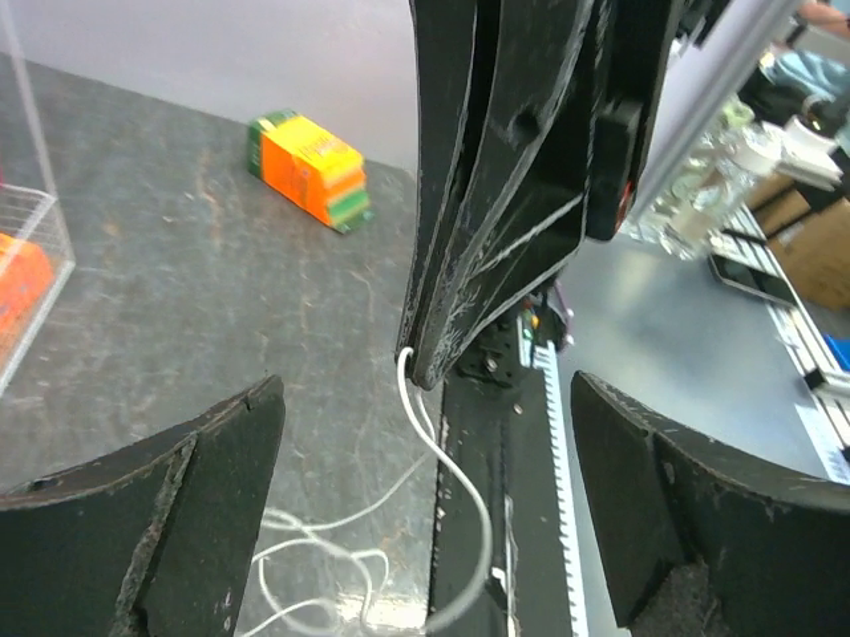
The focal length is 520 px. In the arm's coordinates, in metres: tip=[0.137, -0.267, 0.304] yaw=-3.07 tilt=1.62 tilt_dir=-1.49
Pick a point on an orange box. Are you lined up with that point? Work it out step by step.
Orange box: at (28, 272)
Where the gripper would land if lowered straight down: (329, 630)
Gap right in the picture ≈ -0.280 m
Gap up in the picture ≈ 0.232 m
Picture right, in the arm's axes = (cos(yaw), sin(yaw)) = (cos(-3.07), sin(-3.07)) = (-0.997, -0.072)
Picture up, in the arm's axes = (-sin(yaw), cos(yaw)) = (0.072, -0.997)
Move = gap right * picture right + gap up * picture up = -0.280 * (-0.997, -0.072) + 0.232 * (0.072, -0.997) = (0.296, -0.211) m
Goal = tip + move = (0.137, -0.267) + (0.296, -0.211) = (0.433, -0.478) m
Length of the move = sqrt(0.296^2 + (-0.211)^2) = 0.364 m
Lined up (within 0.02 m)? 0.364 >= 0.02, so no
